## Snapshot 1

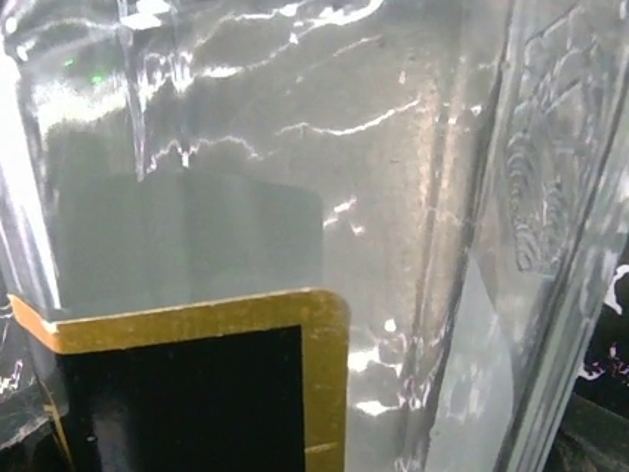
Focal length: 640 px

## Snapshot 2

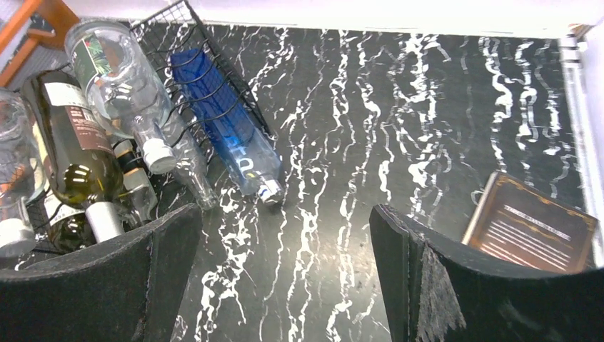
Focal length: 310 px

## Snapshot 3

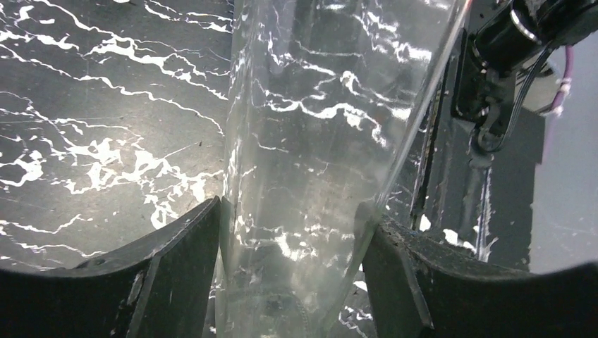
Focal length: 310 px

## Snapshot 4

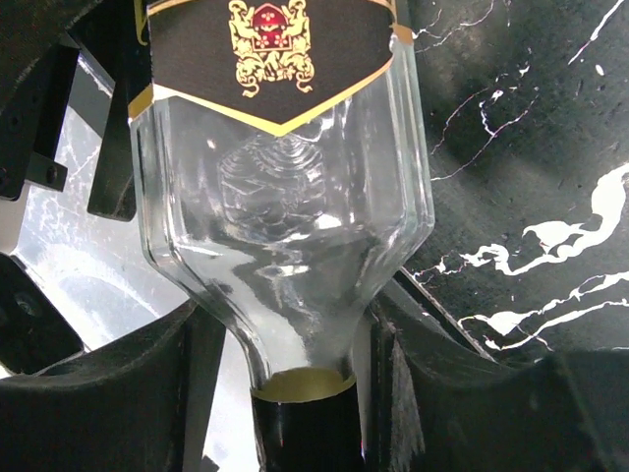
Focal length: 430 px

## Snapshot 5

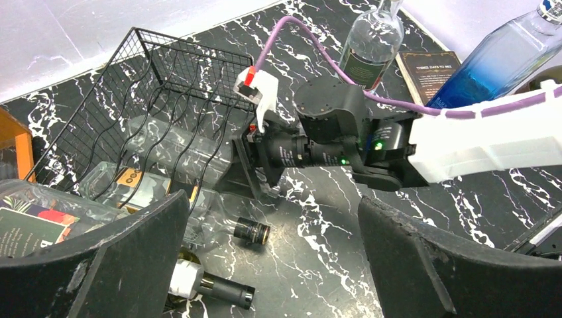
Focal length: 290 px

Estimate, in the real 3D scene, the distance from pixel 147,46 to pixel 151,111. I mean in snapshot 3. ~68 millimeters
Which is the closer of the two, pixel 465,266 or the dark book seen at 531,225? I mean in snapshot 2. pixel 465,266
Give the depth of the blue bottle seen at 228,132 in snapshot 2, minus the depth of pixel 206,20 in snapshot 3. 169 millimeters
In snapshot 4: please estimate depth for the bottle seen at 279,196 ~93 millimeters
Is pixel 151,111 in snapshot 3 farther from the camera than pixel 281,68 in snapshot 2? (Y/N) N
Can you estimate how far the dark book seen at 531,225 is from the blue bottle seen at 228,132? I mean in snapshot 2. ~455 millimeters
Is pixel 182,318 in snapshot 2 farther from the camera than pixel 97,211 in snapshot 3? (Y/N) Y
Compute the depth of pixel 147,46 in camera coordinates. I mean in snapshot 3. ~287 millimeters
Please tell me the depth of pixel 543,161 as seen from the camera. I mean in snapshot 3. ~336 millimeters
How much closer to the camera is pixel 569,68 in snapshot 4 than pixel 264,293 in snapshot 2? 276 millimeters
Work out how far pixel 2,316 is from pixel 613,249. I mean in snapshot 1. ~319 millimeters
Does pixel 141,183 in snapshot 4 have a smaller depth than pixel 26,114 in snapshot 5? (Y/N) Y
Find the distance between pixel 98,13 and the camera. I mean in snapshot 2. ~696 millimeters
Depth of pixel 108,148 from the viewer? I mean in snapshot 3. ~254 millimeters
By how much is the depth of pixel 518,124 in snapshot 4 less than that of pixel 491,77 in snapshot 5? 172 millimeters
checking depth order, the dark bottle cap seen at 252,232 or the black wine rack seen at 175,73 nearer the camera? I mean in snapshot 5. the dark bottle cap
